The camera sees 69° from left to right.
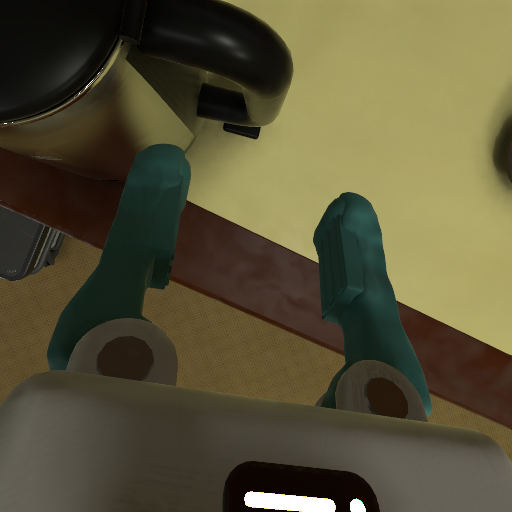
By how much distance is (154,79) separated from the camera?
17.0 cm

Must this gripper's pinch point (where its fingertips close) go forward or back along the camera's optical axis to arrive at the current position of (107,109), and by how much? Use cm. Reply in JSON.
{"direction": "forward", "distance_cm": 3.6}

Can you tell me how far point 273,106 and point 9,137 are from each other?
0.121 m

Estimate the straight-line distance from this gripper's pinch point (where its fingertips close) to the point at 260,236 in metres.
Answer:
0.218

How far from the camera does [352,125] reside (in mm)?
329

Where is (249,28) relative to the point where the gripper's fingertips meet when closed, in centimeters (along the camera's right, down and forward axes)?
(-0.3, -6.7, 1.8)

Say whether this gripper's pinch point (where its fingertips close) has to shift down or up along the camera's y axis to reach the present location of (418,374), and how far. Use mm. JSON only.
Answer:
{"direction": "down", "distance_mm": 45}

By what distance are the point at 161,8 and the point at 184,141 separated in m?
0.146

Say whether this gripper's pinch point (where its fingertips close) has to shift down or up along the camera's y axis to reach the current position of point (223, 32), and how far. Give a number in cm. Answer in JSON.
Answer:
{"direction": "up", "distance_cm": 6.4}

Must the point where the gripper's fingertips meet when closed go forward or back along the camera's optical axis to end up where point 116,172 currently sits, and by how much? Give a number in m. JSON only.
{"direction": "forward", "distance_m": 0.132}

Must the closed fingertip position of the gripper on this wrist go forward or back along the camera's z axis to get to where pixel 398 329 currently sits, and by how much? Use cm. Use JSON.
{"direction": "back", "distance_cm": 3.2}

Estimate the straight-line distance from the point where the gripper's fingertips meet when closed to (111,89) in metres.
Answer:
0.081

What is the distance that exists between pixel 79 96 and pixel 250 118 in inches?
5.01

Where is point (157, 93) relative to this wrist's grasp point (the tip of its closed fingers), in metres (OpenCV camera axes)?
(-0.049, -0.063, 0.063)

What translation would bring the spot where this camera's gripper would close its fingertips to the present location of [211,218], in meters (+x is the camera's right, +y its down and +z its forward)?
(-0.040, -0.015, 0.211)

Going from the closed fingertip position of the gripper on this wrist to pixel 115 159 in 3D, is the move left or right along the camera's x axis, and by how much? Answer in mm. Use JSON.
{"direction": "left", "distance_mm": 83}

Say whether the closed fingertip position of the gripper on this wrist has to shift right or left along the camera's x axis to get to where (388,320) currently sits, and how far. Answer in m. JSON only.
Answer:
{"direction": "right", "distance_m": 0.032}

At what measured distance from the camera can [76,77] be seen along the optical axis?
13.0 cm

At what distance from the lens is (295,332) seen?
1.196ft

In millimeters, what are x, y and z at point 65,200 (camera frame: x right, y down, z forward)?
(-164, -48, 320)
